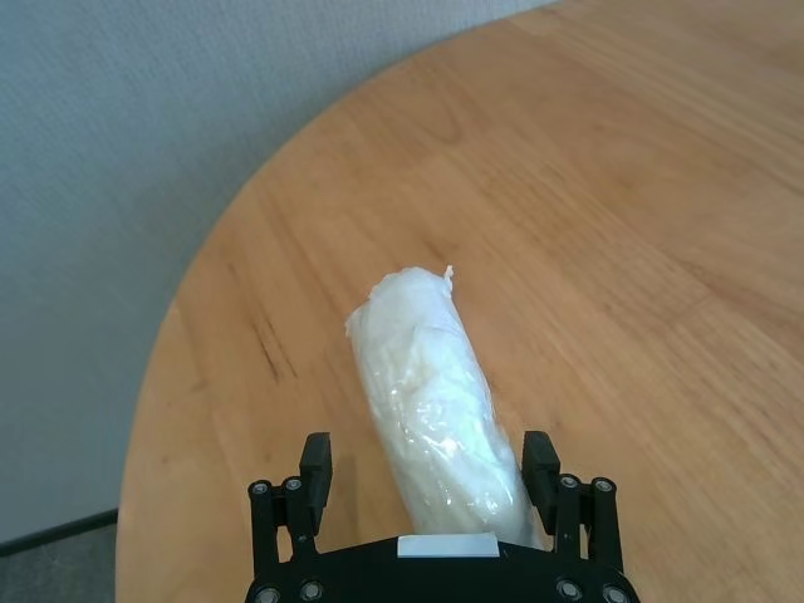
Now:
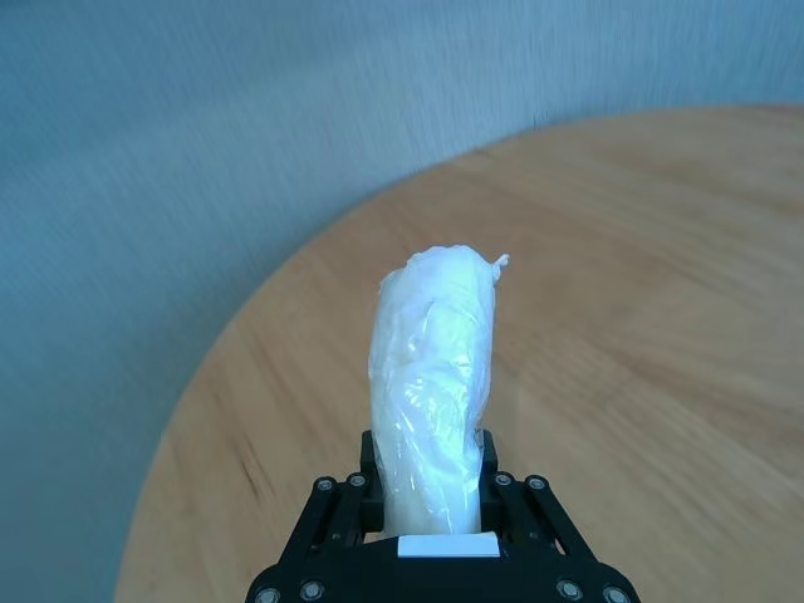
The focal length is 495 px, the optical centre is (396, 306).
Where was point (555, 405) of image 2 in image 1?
[617, 315]
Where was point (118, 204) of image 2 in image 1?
[115, 27]
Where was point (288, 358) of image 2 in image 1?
[312, 232]
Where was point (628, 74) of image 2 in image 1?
out of view
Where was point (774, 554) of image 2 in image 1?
out of view
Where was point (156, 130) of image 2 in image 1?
out of view
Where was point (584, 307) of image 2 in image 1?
[659, 209]
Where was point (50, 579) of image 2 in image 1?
[56, 424]
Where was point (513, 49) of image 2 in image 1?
out of view
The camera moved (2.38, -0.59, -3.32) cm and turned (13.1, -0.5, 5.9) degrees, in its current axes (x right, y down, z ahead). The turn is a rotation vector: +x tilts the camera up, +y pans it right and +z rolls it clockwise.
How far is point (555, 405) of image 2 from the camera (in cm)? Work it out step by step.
Match in image 1: (617, 315)
Lens distortion: small
Without the rotation = (617, 315) rotated by (-13.1, 0.5, -5.9) degrees = (634, 407)
Disparity in x = 634 - 555 = 79 px
Pixels from centre = 634 - 396 = 238 px
Depth = (focal length * move right - pixels from centre * move ahead) / disparity = (495 * 2.38 - 238 * (-3.32)) / 79 = (1178.1 - (-790.16)) / 79 = 1968.26 / 79 = 24.9 cm
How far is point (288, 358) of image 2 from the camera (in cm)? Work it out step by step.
Match in image 1: (312, 232)
Lens distortion: small
Without the rotation = (312, 232) rotated by (-13.1, 0.5, -5.9) degrees = (316, 354)
Disparity in x = 316 - 288 = 28 px
Pixels from centre = 316 - 396 = -80 px
Depth = (focal length * move right - pixels from centre * move ahead) / disparity = (495 * 2.38 - (-80) * (-3.32)) / 28 = (1178.1 - 265.6) / 28 = 912.5 / 28 = 32.6 cm
